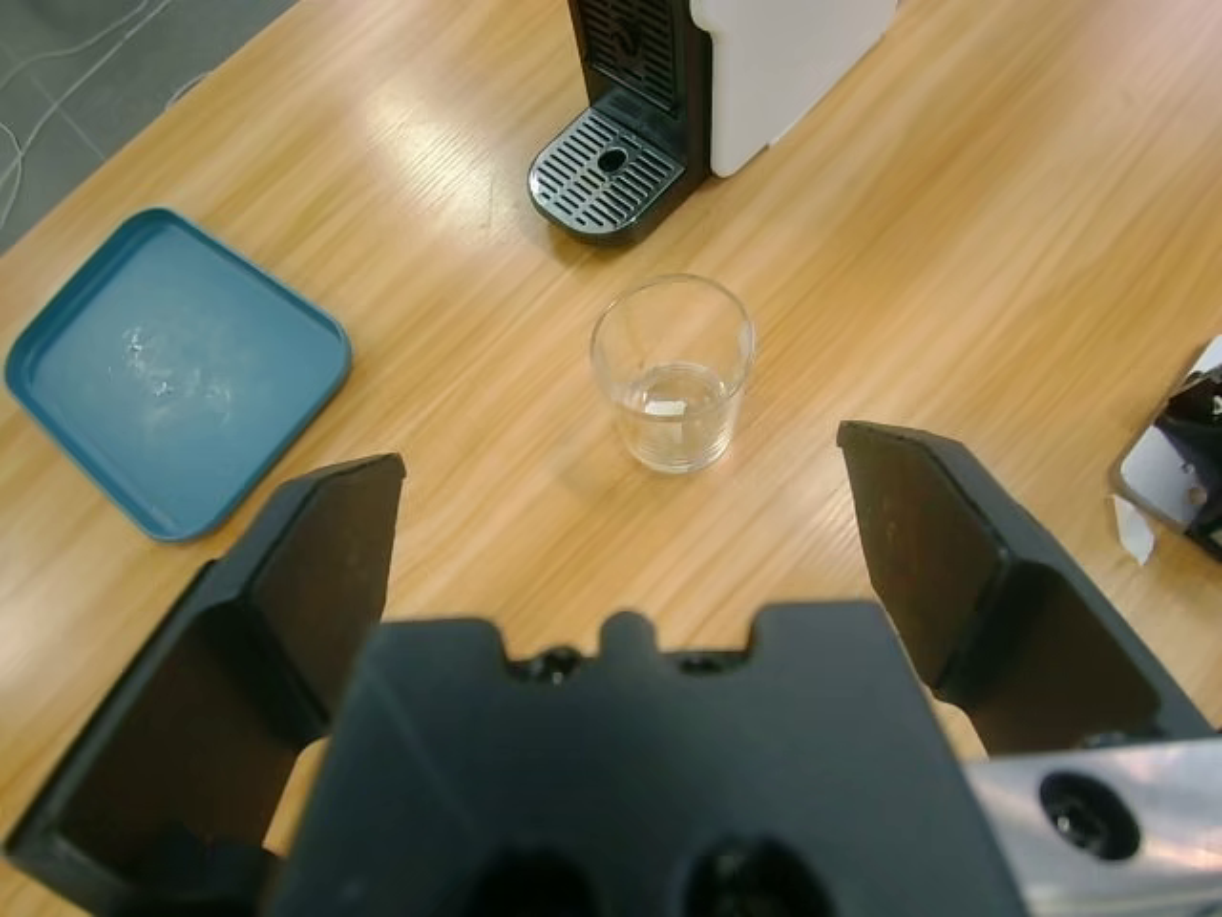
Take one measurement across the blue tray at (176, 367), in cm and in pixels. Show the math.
Real size ≈ 17.1 cm
Edges: (84, 470), (260, 271)
Size in pixels = sqrt((260 - 84)^2 + (470 - 271)^2) = 266 px
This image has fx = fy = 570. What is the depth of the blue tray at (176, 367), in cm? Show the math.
Distance = focal length * real size / size in pixels = 570 * 17.1 / 266 = 36.6 cm
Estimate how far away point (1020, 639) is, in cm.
7.6
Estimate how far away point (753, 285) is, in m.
0.34
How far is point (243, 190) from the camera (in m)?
0.42
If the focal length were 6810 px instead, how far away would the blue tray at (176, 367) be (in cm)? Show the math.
Distance = focal length * real size / size in pixels = 6810 * 17.1 / 266 = 437.8 cm
